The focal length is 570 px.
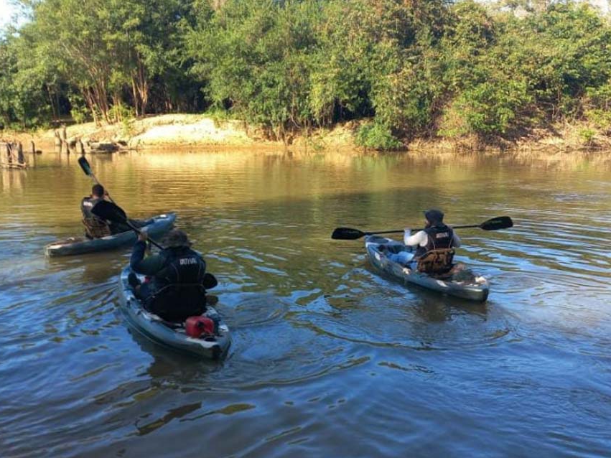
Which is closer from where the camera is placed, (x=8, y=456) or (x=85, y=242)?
(x=8, y=456)

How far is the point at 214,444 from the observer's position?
4408 mm

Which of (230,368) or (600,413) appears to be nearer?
(600,413)

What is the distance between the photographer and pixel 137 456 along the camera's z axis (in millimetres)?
4259

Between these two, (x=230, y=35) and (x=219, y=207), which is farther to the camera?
(x=230, y=35)

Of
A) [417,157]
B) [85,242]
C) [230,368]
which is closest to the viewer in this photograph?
[230,368]

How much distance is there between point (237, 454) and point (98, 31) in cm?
3877

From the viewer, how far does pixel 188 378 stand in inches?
218

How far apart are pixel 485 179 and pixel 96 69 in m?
29.7

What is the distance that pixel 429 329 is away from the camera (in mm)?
6813

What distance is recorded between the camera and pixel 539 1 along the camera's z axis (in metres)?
55.1

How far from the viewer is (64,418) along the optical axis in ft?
15.7

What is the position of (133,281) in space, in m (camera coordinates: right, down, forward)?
(-2.31, 0.70, 7.70)

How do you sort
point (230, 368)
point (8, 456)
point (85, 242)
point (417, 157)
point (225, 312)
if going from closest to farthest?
1. point (8, 456)
2. point (230, 368)
3. point (225, 312)
4. point (85, 242)
5. point (417, 157)

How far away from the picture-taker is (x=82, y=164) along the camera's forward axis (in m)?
12.5

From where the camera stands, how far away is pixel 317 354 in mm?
6042

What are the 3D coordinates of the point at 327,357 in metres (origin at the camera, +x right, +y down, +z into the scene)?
(0.23, 1.34, 5.99)

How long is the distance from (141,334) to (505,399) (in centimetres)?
391

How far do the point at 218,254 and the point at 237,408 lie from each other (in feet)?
18.7

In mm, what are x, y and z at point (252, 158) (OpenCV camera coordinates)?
(-2994, -3990, 32293)

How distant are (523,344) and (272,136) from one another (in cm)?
3522

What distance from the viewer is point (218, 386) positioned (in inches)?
210

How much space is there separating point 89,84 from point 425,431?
42379 mm
